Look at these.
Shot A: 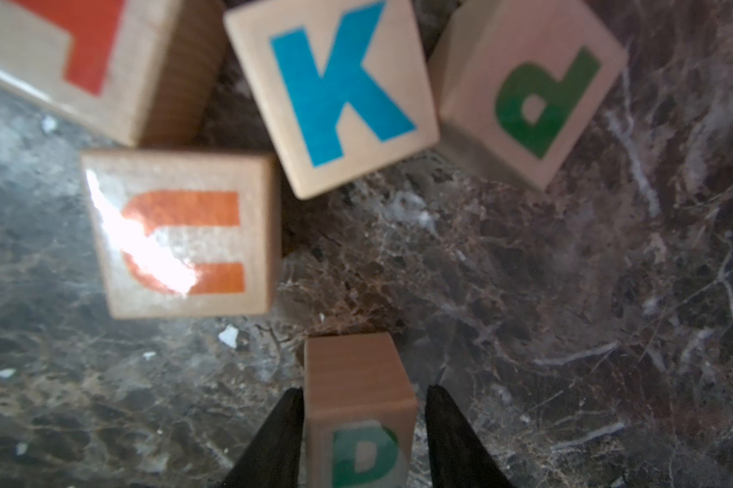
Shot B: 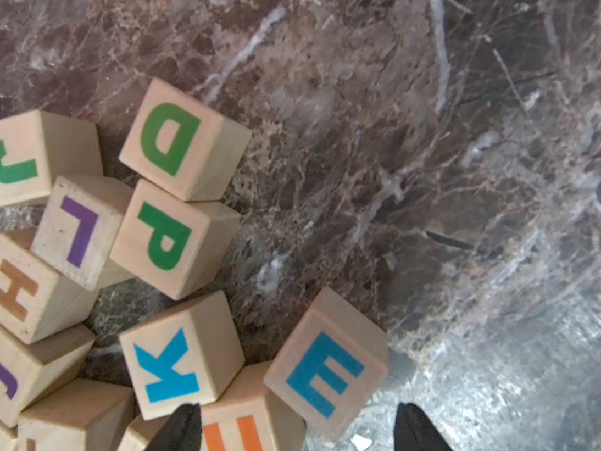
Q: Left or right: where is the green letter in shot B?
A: left
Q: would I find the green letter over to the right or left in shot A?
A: right
